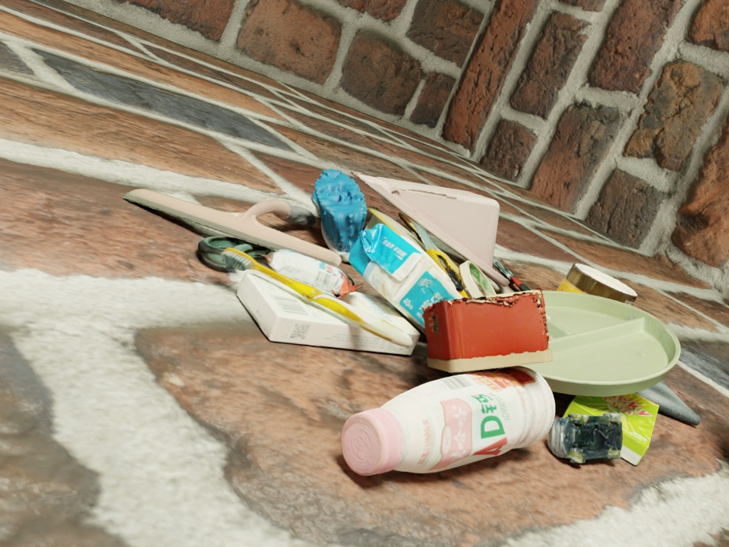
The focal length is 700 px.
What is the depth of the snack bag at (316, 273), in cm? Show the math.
Opposite edges: (269, 253), (355, 290)
True size: about 8.8 cm
Size in pixels = sqrt((355 - 269)^2 + (290 - 253)^2) = 94 px
Depth = focal length * true size / size in pixels = 700 * 8.8 / 94 = 65.5 cm
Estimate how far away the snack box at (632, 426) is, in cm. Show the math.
Opposite edges: (573, 398), (649, 444)
True size: about 9.6 cm
Size in pixels = sqrt((649 - 573)^2 + (444 - 398)^2) = 89 px
Depth = focal length * true size / size in pixels = 700 * 9.6 / 89 = 75.5 cm
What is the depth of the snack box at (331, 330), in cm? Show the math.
Opposite edges: (238, 299), (419, 335)
True size: about 17.4 cm
Size in pixels = sqrt((419 - 238)^2 + (335 - 299)^2) = 185 px
Depth = focal length * true size / size in pixels = 700 * 17.4 / 185 = 65.8 cm
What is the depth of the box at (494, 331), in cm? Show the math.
Opposite edges: (426, 340), (546, 325)
True size: about 10.7 cm
Size in pixels = sqrt((546 - 426)^2 + (340 - 325)^2) = 121 px
Depth = focal length * true size / size in pixels = 700 * 10.7 / 121 = 61.9 cm
